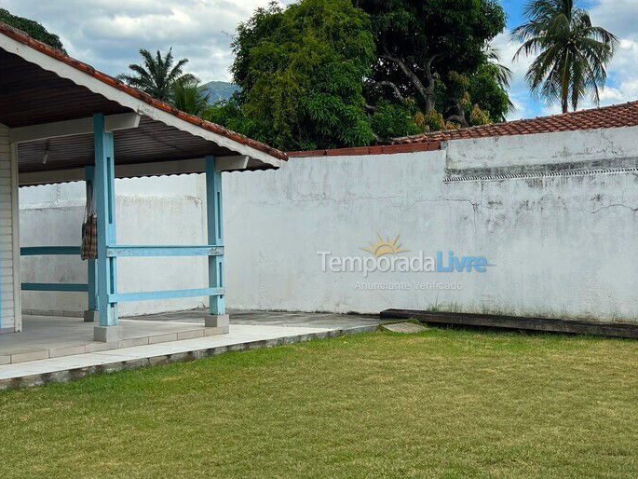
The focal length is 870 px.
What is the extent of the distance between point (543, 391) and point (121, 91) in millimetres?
4891

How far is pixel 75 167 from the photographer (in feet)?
41.0

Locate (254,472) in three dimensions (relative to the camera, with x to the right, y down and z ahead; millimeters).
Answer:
(-351, 1300, 4979)

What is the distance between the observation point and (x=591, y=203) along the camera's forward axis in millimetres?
10754

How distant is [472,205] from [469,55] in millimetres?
18742

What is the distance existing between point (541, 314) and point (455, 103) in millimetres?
19506

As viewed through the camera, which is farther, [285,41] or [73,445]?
[285,41]

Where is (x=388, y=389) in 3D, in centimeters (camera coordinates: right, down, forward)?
(59, 125, 731)

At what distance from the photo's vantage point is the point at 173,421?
631 cm

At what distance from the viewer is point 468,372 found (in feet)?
26.6

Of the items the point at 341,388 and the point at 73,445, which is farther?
the point at 341,388

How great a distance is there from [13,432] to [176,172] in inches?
227

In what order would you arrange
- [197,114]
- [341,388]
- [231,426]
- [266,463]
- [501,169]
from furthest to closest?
[197,114] > [501,169] > [341,388] > [231,426] > [266,463]

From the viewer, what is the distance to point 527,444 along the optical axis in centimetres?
537

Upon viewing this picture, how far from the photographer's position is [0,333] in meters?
10.3

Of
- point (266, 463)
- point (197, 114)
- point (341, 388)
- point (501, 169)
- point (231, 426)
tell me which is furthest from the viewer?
point (197, 114)

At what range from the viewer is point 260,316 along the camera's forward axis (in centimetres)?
1288

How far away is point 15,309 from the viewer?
1043 cm

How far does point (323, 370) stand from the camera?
8302 millimetres

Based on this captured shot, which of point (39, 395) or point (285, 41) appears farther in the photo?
point (285, 41)

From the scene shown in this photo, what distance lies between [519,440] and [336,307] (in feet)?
25.1

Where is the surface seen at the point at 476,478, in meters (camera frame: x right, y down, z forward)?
(0.85, 1.29, 4.72)

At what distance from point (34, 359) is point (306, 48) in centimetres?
1510
